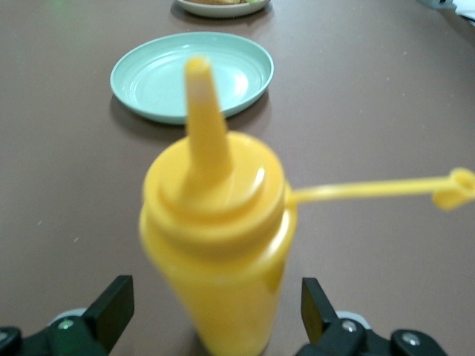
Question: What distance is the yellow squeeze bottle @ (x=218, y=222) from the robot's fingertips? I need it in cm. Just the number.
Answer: 11.2

